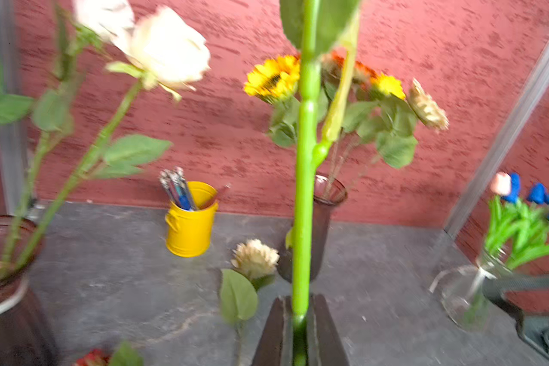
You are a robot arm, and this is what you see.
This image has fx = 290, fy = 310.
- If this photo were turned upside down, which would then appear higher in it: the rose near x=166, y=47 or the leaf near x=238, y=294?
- The leaf
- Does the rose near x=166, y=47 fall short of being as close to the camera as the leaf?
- No
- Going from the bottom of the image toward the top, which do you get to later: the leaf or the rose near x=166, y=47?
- The rose
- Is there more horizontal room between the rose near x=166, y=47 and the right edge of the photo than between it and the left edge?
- Yes
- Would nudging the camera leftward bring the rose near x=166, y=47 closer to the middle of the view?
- Yes
